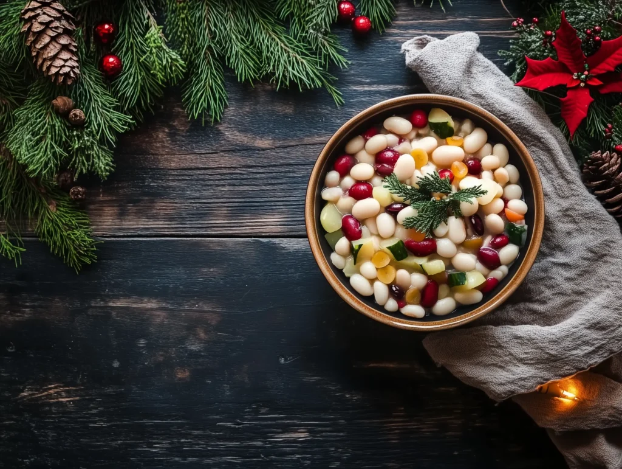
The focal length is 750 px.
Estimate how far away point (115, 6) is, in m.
0.574
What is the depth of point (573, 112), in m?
0.535
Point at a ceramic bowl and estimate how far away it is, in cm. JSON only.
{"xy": [495, 137], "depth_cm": 53.5}
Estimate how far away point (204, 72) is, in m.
0.576
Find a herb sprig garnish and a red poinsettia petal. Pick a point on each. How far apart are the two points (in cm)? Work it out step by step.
Herb sprig garnish: at (430, 202), depth ≈ 51.1 cm
Red poinsettia petal: at (568, 46), depth ≈ 52.6 cm
Offset in the image plane ≈ 14.9 cm
Depth offset = 52.6 - 51.1 = 1.5 cm
Straight-line distance = √(offset in the image plane² + depth offset²) = √(14.9² + 1.5²) = 15.0 cm
